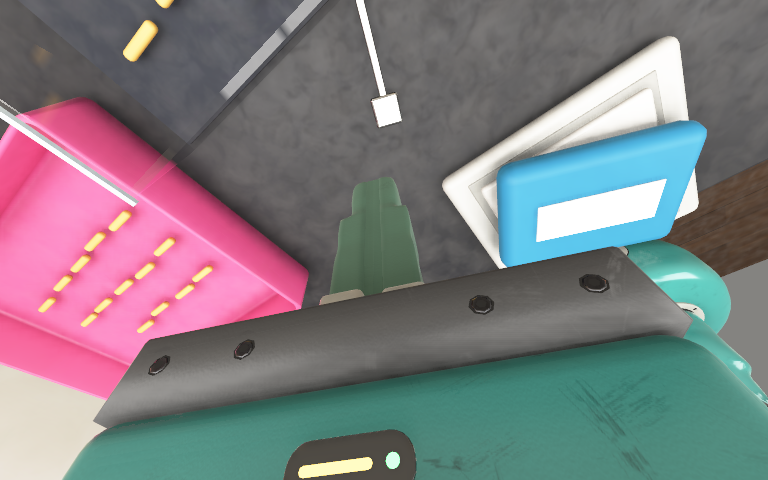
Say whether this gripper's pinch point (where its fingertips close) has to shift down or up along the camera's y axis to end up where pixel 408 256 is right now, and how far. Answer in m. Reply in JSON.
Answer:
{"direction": "down", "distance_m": 0.026}

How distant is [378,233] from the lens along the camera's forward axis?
0.359ft

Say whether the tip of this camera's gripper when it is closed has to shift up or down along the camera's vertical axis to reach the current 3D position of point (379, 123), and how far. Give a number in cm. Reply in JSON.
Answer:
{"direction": "up", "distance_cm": 13.7}

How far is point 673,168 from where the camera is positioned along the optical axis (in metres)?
0.384

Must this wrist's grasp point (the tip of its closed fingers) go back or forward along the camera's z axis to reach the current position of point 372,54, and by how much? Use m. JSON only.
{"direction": "forward", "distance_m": 0.215}

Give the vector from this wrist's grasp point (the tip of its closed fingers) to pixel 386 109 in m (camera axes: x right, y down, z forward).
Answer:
(0.006, -0.151, 0.251)

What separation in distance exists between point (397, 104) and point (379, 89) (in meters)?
0.029

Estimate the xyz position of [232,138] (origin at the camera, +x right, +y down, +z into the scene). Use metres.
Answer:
(-0.212, -0.142, 0.425)

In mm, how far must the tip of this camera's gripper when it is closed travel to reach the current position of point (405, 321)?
98

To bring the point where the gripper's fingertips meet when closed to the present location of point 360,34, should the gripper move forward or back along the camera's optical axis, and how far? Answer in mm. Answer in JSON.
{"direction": "forward", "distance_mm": 207}

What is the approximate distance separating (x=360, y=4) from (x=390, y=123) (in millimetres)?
132

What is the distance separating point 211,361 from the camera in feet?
0.213

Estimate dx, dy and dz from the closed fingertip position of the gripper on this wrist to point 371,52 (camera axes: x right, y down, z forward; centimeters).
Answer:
(-1.2, -20.4, 21.4)

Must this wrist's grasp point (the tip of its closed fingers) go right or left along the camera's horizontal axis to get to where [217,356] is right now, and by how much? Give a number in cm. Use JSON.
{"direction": "left", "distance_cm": 3.3}

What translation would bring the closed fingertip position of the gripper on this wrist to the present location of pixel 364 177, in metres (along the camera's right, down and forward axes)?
(-0.027, -0.075, 0.317)

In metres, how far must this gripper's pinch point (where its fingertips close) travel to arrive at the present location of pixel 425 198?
0.353

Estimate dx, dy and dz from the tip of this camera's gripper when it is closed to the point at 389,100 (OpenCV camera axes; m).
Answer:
(0.010, -0.160, 0.244)

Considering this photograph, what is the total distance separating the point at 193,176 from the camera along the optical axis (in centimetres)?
45.7

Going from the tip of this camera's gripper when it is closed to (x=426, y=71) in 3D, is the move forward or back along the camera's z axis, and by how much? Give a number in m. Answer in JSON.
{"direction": "forward", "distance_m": 0.233}
